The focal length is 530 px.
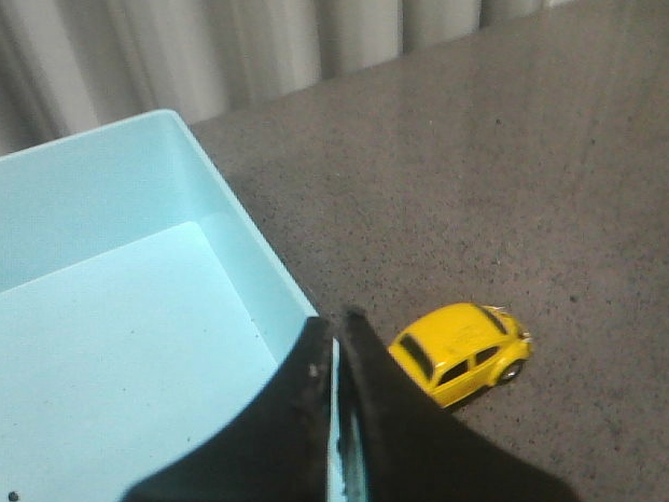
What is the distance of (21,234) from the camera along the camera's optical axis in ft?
1.180

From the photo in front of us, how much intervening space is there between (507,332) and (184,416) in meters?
0.184

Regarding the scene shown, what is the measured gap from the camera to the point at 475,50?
0.646m

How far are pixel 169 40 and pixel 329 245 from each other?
11.23 inches

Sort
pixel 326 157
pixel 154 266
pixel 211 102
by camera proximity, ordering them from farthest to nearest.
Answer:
pixel 211 102 → pixel 326 157 → pixel 154 266

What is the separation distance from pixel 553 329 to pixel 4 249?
14.26 inches

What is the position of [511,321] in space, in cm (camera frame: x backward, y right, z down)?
(-29.7, 9.7, 3.9)

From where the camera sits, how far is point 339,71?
0.642m

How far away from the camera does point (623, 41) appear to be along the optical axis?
629mm

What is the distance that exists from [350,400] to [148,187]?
33.6 cm

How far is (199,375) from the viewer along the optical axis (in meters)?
0.323

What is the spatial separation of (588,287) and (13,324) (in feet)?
1.263

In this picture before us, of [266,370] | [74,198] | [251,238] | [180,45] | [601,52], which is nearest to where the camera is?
[251,238]

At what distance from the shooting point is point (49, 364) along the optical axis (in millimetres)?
337

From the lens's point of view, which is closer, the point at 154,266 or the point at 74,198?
the point at 74,198

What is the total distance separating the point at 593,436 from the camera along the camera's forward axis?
0.930ft

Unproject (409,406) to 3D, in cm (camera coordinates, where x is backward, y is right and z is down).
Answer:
(-7.6, 1.1, 2.2)

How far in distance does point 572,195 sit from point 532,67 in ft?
0.786

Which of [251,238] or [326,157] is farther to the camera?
[326,157]

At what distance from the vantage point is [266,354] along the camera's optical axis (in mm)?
328

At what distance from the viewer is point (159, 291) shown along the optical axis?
0.373m

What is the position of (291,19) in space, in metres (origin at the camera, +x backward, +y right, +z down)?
(-0.568, -0.047, -0.250)

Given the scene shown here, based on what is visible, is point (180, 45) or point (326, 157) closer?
point (326, 157)
